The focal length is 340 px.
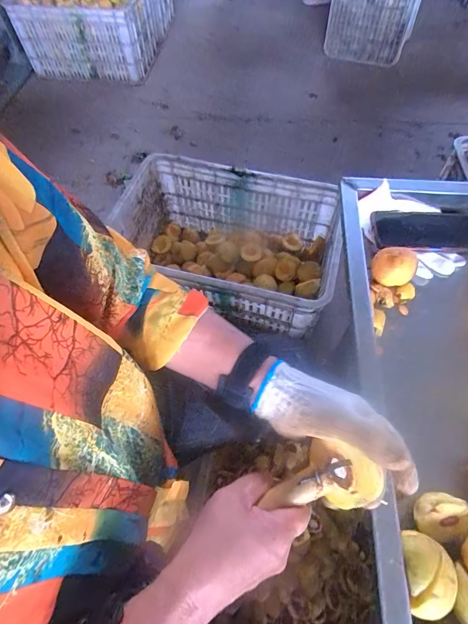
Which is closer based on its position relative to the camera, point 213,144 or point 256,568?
point 256,568

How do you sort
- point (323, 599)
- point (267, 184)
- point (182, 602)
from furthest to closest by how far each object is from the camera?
point (267, 184), point (323, 599), point (182, 602)

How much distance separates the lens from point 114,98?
1.683 metres

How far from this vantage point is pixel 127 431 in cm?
29.9

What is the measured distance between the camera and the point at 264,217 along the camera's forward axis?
100.6 centimetres

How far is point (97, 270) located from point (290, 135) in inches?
60.54

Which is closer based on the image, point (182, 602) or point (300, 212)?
point (182, 602)

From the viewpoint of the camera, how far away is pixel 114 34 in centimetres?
150.2

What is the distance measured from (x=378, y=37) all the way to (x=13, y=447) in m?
2.225

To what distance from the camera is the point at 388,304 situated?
0.501 meters

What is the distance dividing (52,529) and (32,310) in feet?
0.456

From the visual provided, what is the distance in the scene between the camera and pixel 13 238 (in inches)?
8.18

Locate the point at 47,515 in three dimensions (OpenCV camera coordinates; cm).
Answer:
(-11.5, 12.5, 21.3)

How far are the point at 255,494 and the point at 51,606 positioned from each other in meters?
0.155

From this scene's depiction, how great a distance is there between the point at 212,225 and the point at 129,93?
1083 millimetres

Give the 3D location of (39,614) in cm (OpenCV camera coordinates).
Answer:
(-12.5, 19.5, 22.4)

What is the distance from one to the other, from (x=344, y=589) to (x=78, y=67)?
2171mm

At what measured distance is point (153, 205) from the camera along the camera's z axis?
98.4cm

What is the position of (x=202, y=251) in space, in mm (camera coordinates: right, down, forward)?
(-97, -186, 1042)

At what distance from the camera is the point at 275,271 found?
34.49 inches

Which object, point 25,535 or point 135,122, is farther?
point 135,122

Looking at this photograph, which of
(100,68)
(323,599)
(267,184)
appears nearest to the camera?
(323,599)

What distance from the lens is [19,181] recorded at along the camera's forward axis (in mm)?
212
